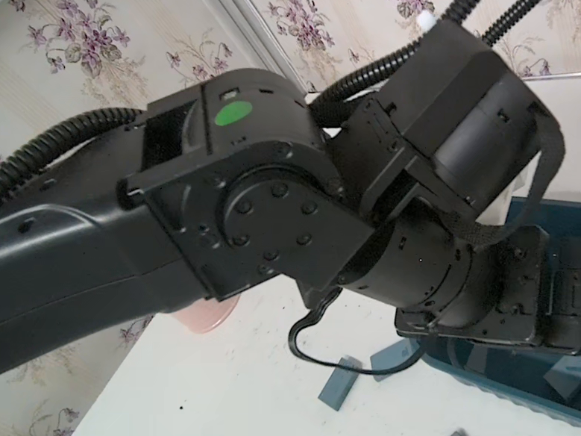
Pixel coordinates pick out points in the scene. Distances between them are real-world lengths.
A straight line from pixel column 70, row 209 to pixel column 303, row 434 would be 15.1 inches long.
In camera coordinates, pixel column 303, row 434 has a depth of 19.9 inches.
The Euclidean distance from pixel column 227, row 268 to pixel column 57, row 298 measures 2.3 inches.
